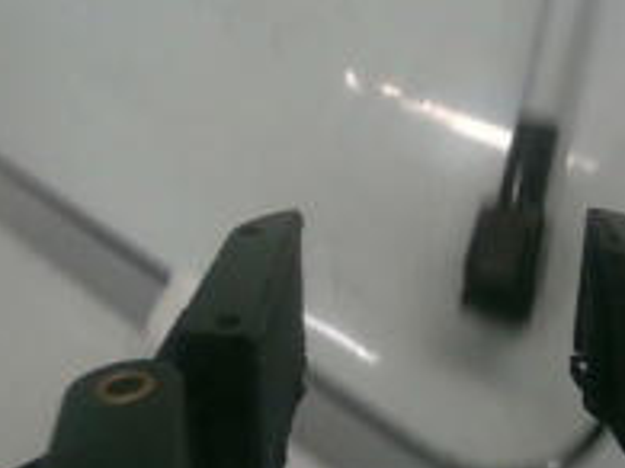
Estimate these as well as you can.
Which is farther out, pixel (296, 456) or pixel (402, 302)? Pixel (296, 456)
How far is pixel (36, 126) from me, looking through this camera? Roughly 0.247 m
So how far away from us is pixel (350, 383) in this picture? Roughly 0.175 m
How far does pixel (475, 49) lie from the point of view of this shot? Roughly 0.169 m
